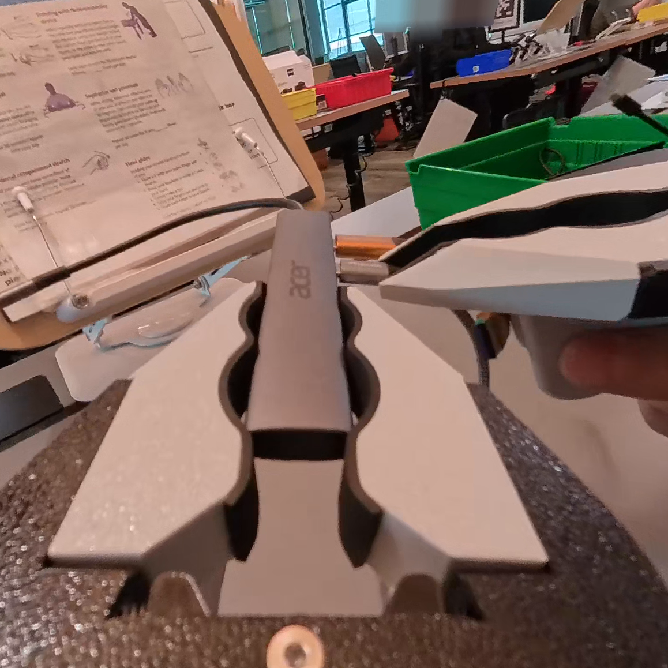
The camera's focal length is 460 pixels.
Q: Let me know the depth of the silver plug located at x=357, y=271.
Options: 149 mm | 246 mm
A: 149 mm
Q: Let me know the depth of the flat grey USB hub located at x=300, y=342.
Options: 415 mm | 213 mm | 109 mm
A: 109 mm
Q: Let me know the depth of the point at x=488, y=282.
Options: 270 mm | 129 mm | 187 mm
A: 129 mm
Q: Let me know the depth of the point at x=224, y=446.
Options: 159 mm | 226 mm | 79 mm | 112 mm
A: 79 mm
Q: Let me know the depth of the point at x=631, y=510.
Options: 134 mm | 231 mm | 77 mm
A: 231 mm
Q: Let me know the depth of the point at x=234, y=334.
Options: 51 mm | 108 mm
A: 108 mm
